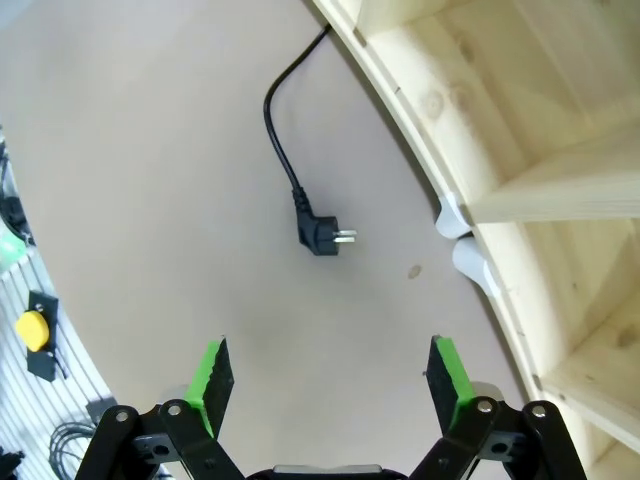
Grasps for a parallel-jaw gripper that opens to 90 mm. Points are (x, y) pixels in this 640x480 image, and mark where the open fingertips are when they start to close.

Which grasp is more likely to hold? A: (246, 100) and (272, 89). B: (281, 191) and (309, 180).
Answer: B

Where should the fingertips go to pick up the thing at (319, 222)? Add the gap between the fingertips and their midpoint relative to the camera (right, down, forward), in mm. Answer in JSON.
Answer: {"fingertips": [[277, 183], [305, 167]], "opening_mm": 31, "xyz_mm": [-28, -69, 339]}

